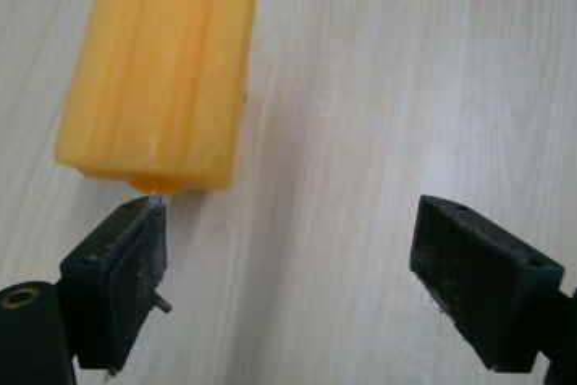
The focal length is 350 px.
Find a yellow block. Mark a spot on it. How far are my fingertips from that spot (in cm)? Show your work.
Where the fingertips would meet: at (288, 217), depth: about 11.4 cm
Yellow block: at (154, 104), depth: about 14.2 cm
Forward = object depth - fingertip depth = 14.2 - 11.4 = 2.8 cm
Right of the fingertips: about -5.2 cm
Down from the fingertips: about -4.4 cm
Straight-line distance = sqrt(forward^2 + right^2 + down^2) = sqrt(2.8^2 + (-5.2)^2 + (-4.4)^2) = 7.4 cm
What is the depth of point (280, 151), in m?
0.222
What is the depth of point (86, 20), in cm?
25.9
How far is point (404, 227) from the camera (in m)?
0.205
